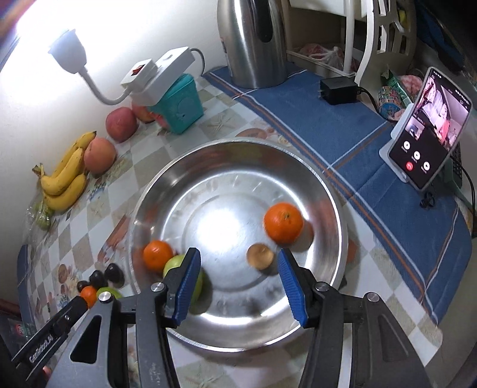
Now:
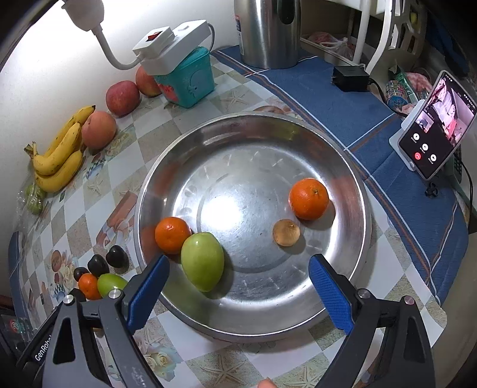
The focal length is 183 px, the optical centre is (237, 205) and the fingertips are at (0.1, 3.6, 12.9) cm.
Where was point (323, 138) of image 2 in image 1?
[299, 159]
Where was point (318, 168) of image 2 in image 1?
[296, 190]
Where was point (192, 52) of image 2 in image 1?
[177, 80]
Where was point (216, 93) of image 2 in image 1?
[205, 118]
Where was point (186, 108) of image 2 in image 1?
[177, 134]
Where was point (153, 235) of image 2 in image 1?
[142, 256]
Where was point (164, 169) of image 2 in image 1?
[152, 197]
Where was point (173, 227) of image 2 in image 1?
[158, 249]
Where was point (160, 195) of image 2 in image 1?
[149, 220]
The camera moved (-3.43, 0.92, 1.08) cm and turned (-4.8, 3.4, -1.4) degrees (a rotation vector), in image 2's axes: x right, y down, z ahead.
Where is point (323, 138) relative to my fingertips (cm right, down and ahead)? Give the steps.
Match in image 1: (299, 159)
Lens distortion: too large to triangulate
Depth ≈ 16.9 cm
Right of the camera ≈ 9.1 cm
Down from the camera ≈ -7.1 cm
From the fingertips = (right, down, depth) − fingertips = (9.1, -7.1, 16.9) − (0.1, 3.6, 12.9) = (9.0, -10.7, 4.0) cm
Between the fingers? no
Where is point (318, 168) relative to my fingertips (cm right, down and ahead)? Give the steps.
Match in image 1: (296, 190)
Lens distortion: too large to triangulate
Depth ≈ 18.5 cm
Right of the camera ≈ 8.9 cm
Down from the camera ≈ -4.1 cm
From the fingertips = (right, down, depth) − fingertips = (8.9, -4.1, 18.5) − (0.1, 3.6, 12.9) = (8.8, -7.7, 5.6) cm
Between the fingers? no
